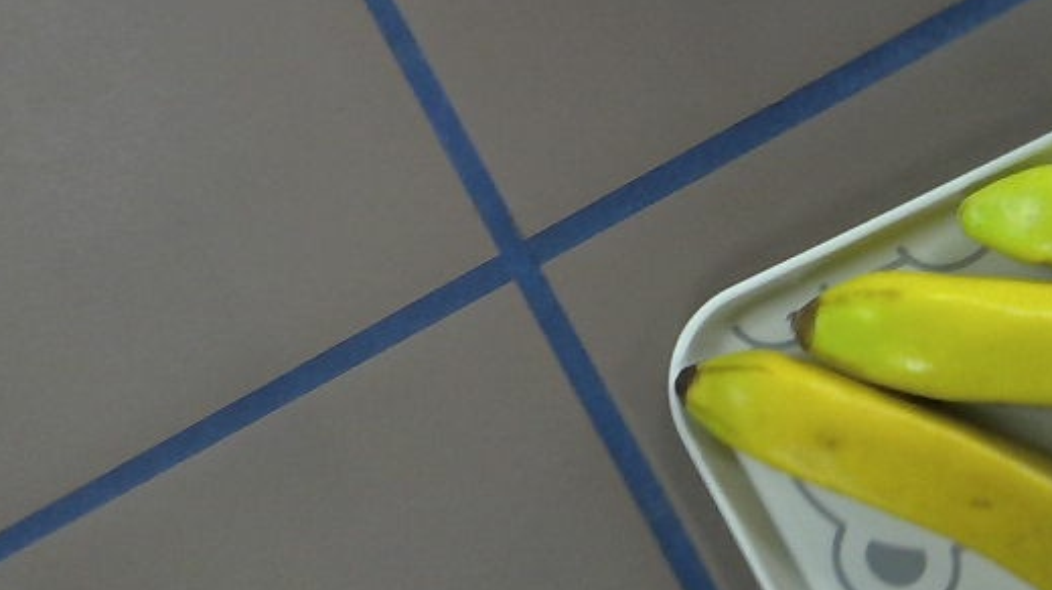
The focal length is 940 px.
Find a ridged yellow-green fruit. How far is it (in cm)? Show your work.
Position in the image: (939, 335)
Opposite edges: (957, 400), (965, 277)
Size in pixels = √((965 - 957)² + (400 - 277)²) = 123 px
True size ≈ 3.3 cm
Distance from the camera = focal length · true size / size in pixels = 940 · 3.3 / 123 = 25.2 cm
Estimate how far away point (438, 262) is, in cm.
32.3
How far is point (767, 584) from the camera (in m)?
0.276
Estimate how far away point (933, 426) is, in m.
0.248
